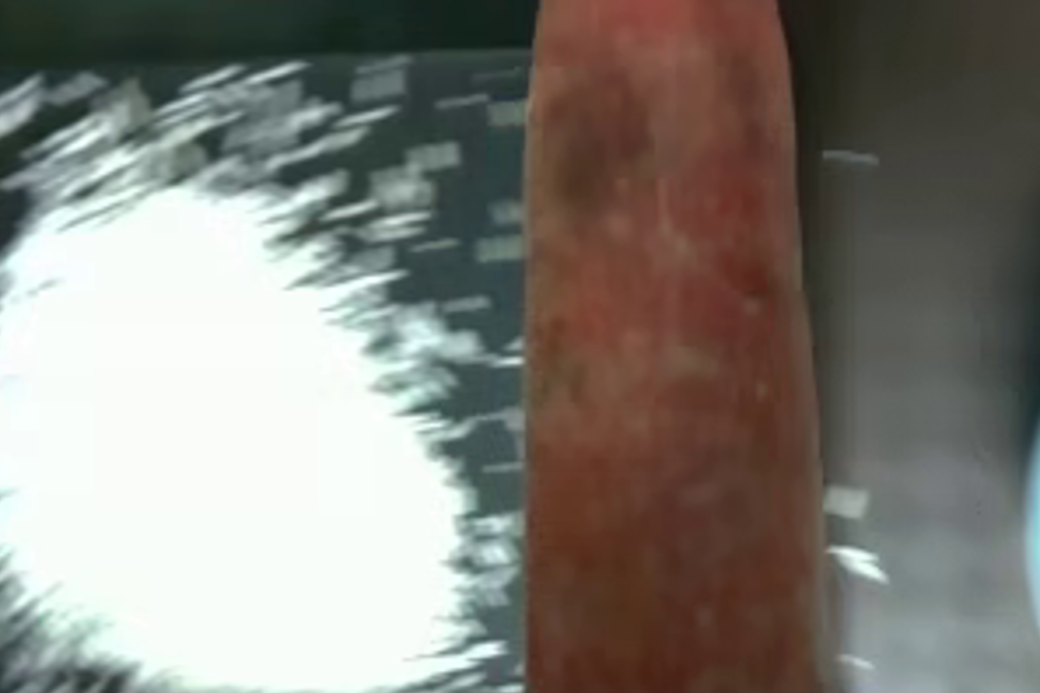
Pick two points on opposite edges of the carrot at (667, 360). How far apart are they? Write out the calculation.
Physical size ~ 2.1 cm
Opposite edges: (530, 360), (807, 360)
Size in the image = 807 - 530 = 277 px
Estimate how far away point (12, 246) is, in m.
0.27
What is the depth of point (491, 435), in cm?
26.5
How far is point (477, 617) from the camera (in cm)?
26.4
